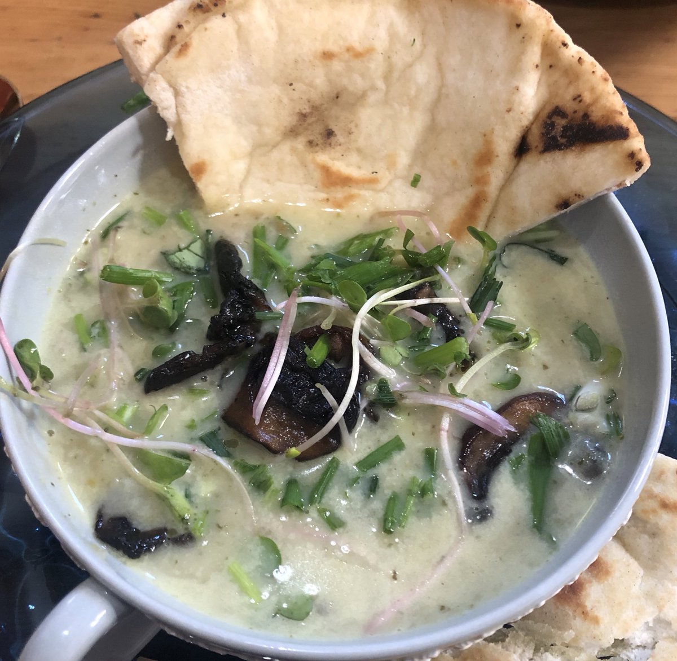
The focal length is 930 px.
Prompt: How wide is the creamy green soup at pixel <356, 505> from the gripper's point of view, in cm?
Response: It's about 10.7 cm across.

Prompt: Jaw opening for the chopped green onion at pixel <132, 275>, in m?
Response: Somewhere near 0.003 m.

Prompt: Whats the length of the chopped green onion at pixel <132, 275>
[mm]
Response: That's around 15 mm.

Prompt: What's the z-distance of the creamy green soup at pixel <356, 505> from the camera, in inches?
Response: The camera is 6.8 in from the creamy green soup at pixel <356, 505>.

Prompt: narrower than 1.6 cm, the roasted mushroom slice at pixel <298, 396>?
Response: no

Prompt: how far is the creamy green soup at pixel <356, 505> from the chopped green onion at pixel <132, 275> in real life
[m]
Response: That's roughly 0.066 m.

